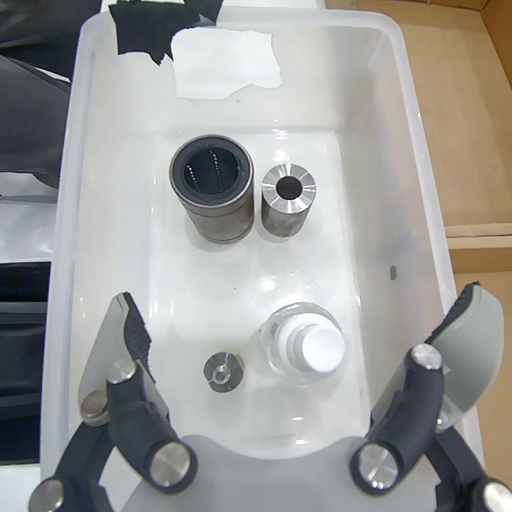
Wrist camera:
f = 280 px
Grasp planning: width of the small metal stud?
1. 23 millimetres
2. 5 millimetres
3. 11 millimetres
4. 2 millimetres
1.
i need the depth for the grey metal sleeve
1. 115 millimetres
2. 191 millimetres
2.
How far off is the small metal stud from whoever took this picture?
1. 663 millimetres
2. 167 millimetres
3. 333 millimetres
2.
